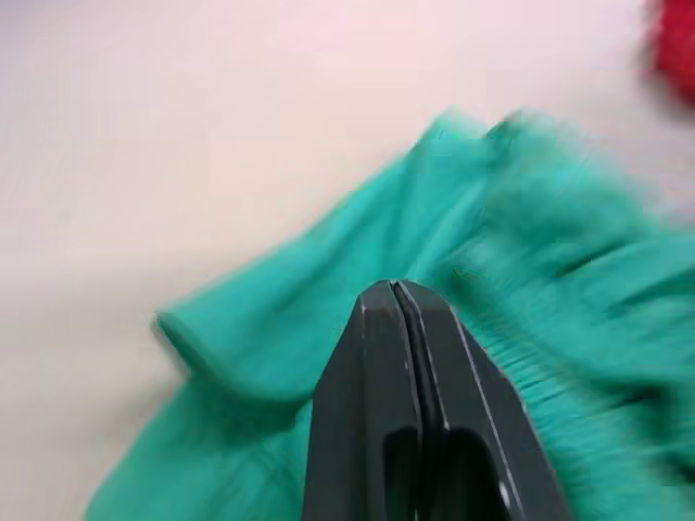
<question>Can you measure point 413,398 to point 519,399 in centimeters? Format: JSON</question>
<answer>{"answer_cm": 1.6}</answer>
<question>Can you measure point 379,347 to point 462,147 in centimeters? Format: JSON</question>
<answer>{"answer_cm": 14.4}</answer>
<question>Can you measure point 482,357 to point 392,326 in centimeters? Format: JSON</question>
<answer>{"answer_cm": 1.5}</answer>
<question>When you look at this picture and think about how far things are from the camera, which would you say is nearer, point 373,290 or point 413,398? Format: JSON</question>
<answer>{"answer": "point 413,398"}</answer>
<question>Does the camera see point 379,347 from a shorter distance than point 462,147? Format: JSON</question>
<answer>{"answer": true}</answer>
<question>What's the distance from my viewpoint to point 519,399 in centimeters? Format: JSON</question>
<answer>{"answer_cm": 6.2}</answer>
<question>So how far away from us is point 392,326 in this picture in centimeters? Format: JSON</question>
<answer>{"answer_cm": 7.2}</answer>
